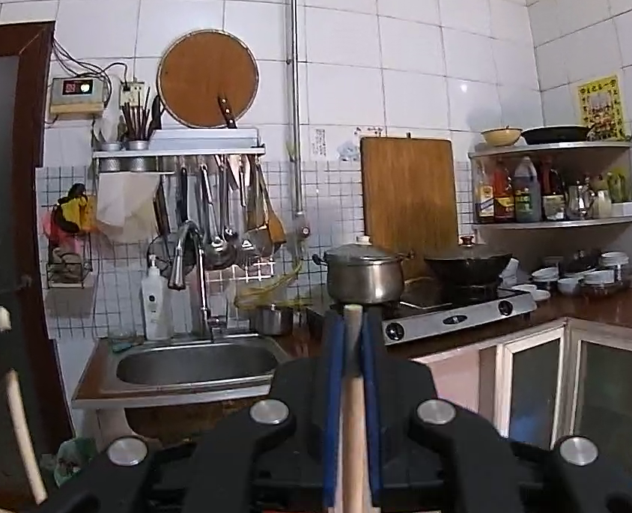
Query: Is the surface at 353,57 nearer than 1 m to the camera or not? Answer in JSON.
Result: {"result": false}
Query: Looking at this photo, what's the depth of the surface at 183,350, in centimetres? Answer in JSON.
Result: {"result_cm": 138.2}
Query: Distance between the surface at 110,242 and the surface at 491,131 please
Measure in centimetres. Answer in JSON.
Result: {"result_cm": 158.7}
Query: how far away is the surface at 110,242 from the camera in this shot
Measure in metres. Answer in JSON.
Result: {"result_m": 1.489}
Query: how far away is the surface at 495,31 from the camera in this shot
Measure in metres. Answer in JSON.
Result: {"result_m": 1.983}
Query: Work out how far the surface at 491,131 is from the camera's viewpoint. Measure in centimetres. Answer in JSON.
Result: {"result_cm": 183.3}
